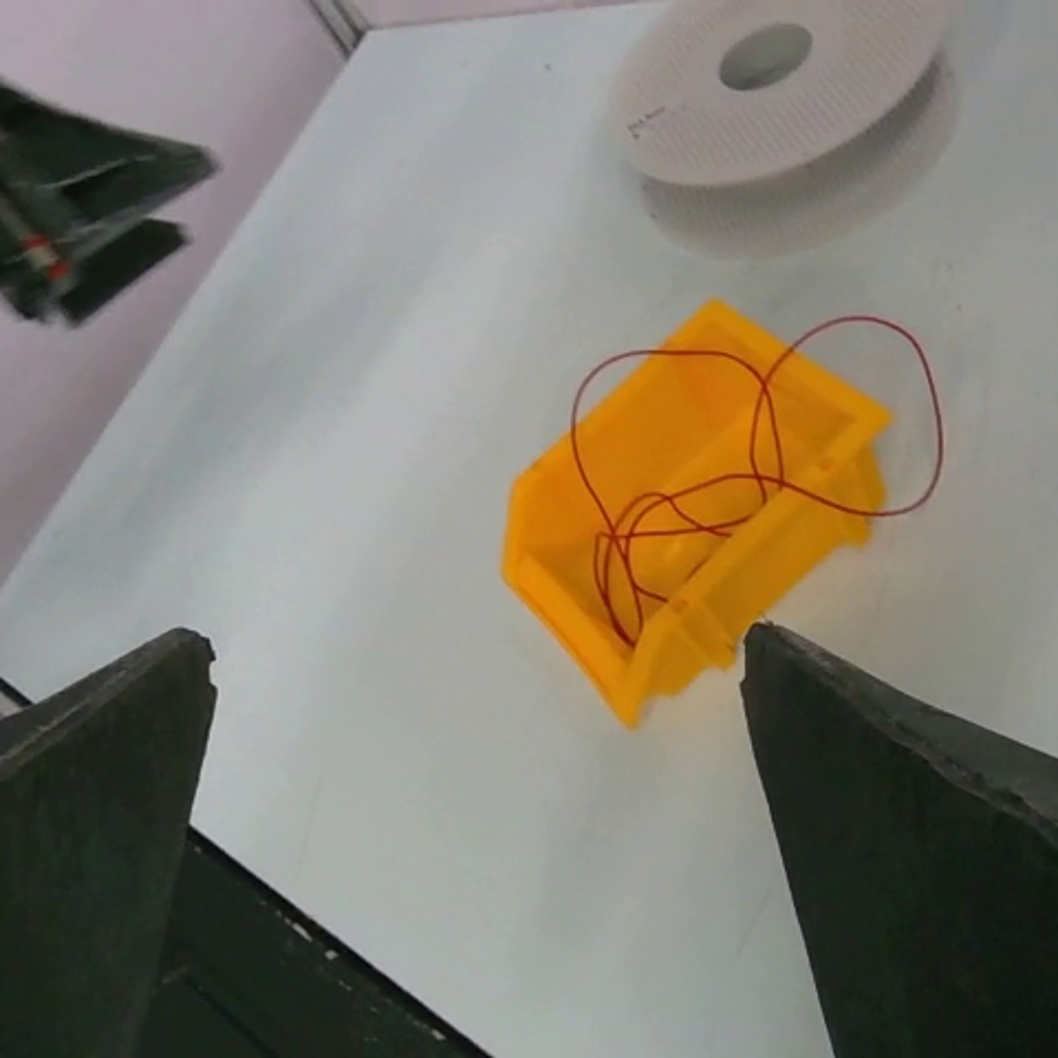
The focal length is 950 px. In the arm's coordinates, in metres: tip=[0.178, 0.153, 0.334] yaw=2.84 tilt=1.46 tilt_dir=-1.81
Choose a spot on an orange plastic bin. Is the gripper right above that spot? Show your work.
Orange plastic bin: pixel (662, 435)
Spot straight below the gripper: (856, 936)
Offset right in the picture ~ -0.044 m
Offset up in the picture ~ 0.247 m
Picture right, in the arm's axes = (cos(yaw), sin(yaw)) = (cos(2.84), sin(2.84)) = (-0.955, 0.297)
Picture up, in the arm's axes = (-sin(yaw), cos(yaw)) = (-0.297, -0.955)
Move = offset right * picture right + offset up * picture up = -0.044 * (-0.955, 0.297) + 0.247 * (-0.297, -0.955) = (-0.031, -0.249) m
New position = tip + move = (0.178, 0.153) + (-0.031, -0.249) = (0.147, -0.096) m
Length of the move = sqrt((-0.031)**2 + (-0.249)**2) = 0.251 m
Lined up (within 0.02 m)? 0.251 >= 0.02, so no
